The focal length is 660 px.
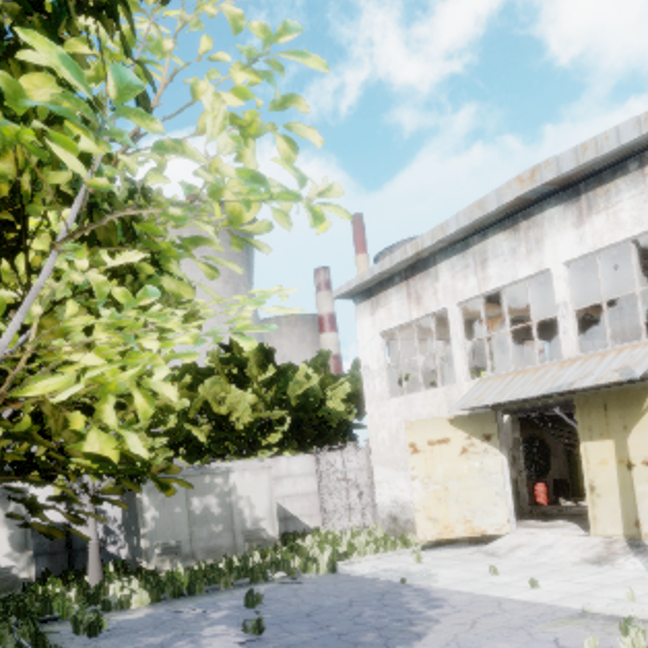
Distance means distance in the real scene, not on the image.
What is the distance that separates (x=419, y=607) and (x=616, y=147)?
39.9 feet

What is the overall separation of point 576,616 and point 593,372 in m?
7.45

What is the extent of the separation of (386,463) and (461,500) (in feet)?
17.0

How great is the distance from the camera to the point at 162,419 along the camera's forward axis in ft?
65.5

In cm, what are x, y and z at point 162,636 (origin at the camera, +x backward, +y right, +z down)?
(-1228, -328, 636)

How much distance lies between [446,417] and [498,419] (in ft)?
5.24

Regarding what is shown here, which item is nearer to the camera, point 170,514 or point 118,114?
point 118,114

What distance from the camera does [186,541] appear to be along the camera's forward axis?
22.0m

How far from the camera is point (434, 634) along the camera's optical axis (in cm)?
1101

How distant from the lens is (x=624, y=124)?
59.2ft

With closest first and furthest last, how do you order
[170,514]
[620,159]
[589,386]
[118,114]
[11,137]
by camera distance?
[118,114], [11,137], [589,386], [620,159], [170,514]

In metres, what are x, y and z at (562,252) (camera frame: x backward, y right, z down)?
(-19.90, 6.46, -1.73)

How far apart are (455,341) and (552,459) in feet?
39.7

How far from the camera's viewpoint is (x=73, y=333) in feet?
11.0

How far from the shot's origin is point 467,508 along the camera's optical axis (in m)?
20.8

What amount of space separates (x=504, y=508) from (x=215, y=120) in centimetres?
2088

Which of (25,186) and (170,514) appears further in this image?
(170,514)

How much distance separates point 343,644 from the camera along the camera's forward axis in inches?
423

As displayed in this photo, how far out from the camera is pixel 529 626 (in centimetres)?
1112

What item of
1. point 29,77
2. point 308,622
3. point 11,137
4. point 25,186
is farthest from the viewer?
point 308,622

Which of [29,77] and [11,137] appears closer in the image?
[11,137]

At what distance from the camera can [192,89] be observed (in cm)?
285

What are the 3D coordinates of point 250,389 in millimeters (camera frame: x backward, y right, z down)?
(-27874, -3158, 2867)
